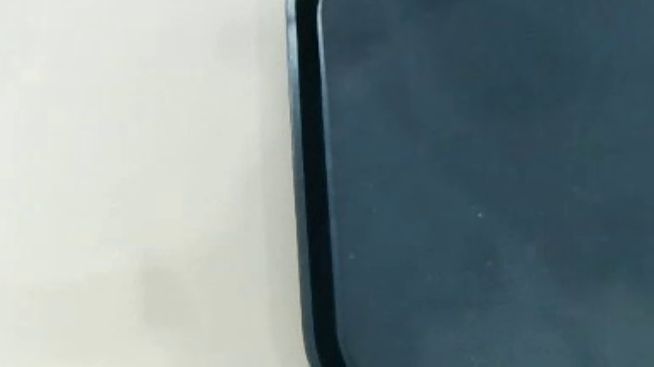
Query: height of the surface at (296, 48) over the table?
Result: It's 1.7 cm up.
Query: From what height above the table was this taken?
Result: The camera is at 27.1 cm.
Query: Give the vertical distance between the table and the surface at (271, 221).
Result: Its height is 0.0 cm.
